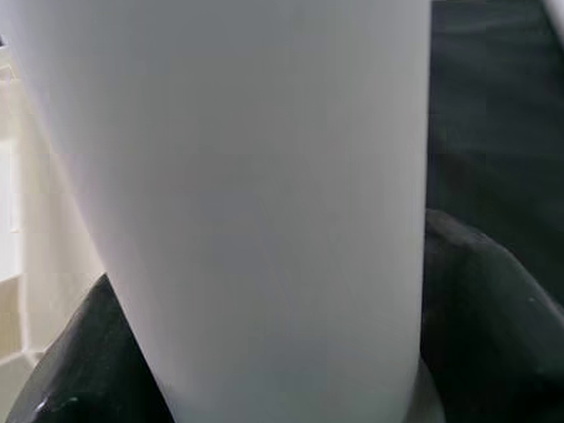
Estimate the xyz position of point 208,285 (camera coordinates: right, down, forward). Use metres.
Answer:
(-0.008, 0.008, 0.053)

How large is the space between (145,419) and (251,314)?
0.02 meters

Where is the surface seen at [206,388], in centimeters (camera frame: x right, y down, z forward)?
(-0.9, 2.1, 5.9)

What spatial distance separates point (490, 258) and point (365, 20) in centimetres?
3.6

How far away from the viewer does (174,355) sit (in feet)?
0.19

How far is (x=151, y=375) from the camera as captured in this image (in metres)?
0.06

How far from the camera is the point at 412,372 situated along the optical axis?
0.219ft

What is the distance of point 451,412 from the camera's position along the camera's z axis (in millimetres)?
69

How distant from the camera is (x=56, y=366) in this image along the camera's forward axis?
0.193 feet

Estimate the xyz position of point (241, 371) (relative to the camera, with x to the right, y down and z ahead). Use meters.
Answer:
(-0.005, 0.018, 0.057)

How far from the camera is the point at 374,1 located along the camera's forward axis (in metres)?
0.05

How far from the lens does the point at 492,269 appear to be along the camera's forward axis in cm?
6.6

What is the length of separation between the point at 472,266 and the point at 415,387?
0.02 meters

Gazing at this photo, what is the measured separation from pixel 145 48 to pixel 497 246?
5.2cm

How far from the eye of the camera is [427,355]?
7.2 centimetres

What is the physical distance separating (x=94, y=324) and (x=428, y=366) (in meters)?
0.05

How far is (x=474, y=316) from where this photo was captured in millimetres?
65
